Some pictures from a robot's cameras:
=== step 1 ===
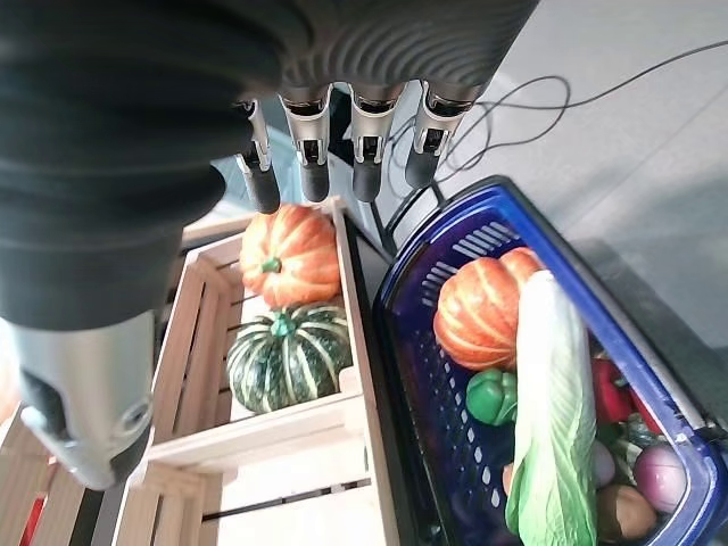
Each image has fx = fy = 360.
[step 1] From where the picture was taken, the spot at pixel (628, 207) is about 712 mm away.
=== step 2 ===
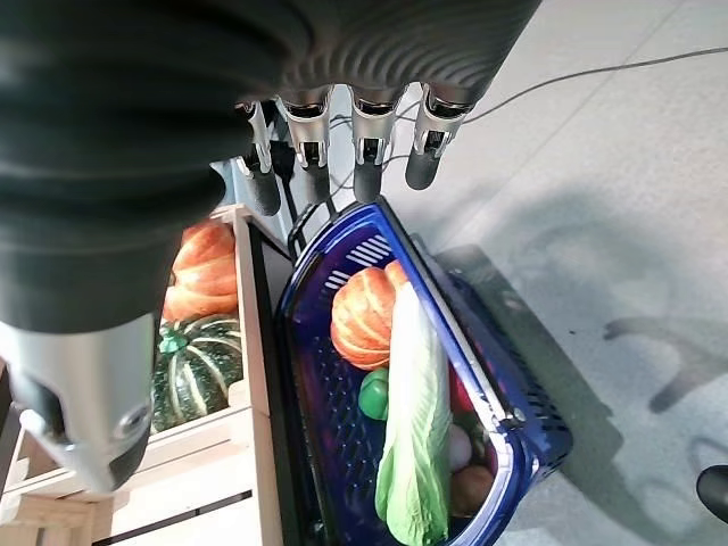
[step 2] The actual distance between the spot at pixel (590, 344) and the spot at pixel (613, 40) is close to 592 mm.
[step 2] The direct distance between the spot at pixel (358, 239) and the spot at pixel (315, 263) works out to 84 mm.
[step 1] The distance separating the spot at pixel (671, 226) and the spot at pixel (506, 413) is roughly 461 mm.
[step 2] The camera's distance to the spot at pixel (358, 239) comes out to 552 mm.
